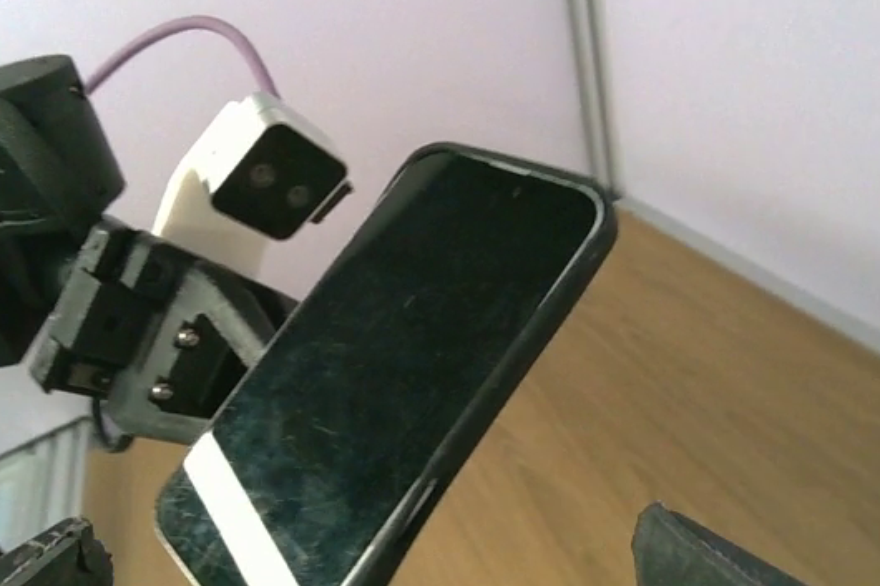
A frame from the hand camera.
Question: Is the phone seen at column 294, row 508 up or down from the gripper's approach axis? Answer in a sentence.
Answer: It's down.

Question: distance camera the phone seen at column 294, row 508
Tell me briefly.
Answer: 17.0 centimetres from the camera.

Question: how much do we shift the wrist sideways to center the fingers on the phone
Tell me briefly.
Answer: 2.0 centimetres to the left, roughly.

